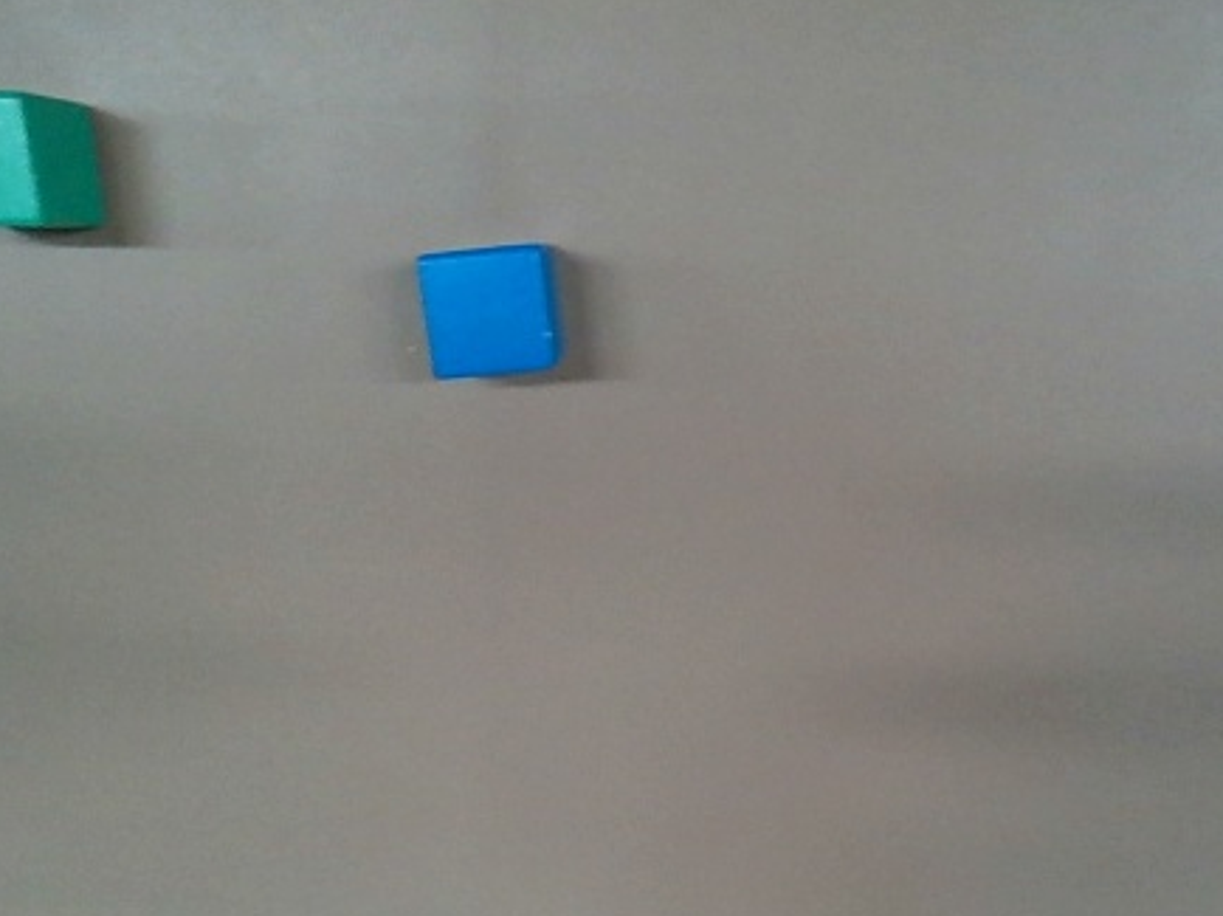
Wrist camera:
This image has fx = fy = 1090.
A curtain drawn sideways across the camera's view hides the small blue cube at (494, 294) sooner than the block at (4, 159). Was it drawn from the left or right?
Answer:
Right
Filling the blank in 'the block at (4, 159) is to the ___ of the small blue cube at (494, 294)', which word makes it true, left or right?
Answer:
Left
